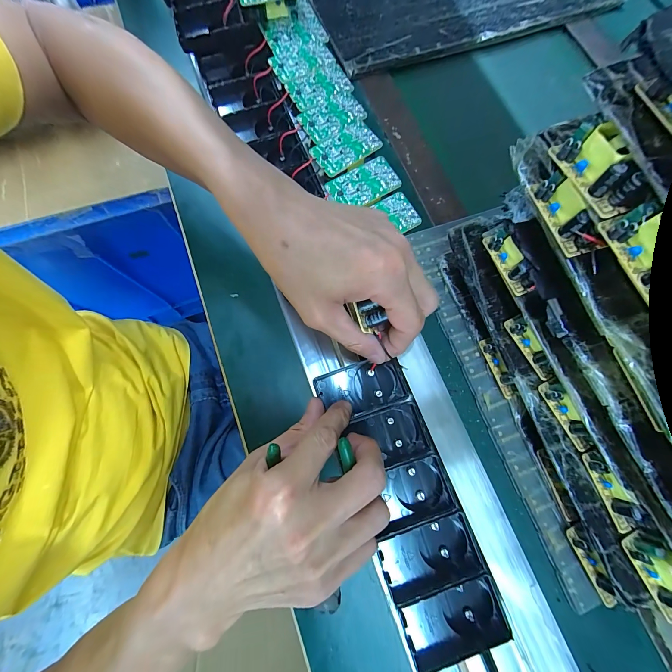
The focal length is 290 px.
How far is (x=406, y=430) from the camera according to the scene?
24.8 centimetres

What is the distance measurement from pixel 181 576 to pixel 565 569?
320 millimetres

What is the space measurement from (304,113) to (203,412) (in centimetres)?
37.2

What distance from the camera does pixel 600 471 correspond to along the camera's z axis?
24.6 cm

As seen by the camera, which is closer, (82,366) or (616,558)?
(616,558)

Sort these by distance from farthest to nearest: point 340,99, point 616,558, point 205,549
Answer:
point 340,99 → point 616,558 → point 205,549

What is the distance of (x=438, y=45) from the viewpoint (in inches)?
16.73

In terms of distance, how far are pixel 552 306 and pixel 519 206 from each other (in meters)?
0.089

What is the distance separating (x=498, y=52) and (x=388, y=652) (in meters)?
0.761

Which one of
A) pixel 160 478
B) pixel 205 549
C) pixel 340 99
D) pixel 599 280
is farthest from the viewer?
pixel 160 478

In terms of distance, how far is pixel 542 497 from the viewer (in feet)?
0.919

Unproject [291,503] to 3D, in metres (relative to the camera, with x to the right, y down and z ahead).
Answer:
(-0.024, 0.092, 0.161)

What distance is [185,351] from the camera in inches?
17.05

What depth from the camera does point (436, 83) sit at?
0.438 m

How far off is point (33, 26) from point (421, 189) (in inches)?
14.10

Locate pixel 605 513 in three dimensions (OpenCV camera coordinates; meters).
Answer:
(0.227, 0.150, 0.248)

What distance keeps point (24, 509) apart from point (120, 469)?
0.081 m

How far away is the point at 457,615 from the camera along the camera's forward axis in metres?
0.220

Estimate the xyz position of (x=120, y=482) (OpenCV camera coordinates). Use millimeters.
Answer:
(-234, 159, 318)

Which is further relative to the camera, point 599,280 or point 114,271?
point 114,271

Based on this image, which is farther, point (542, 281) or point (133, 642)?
point (542, 281)

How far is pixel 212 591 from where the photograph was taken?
0.169 metres

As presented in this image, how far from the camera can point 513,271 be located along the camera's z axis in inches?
10.23
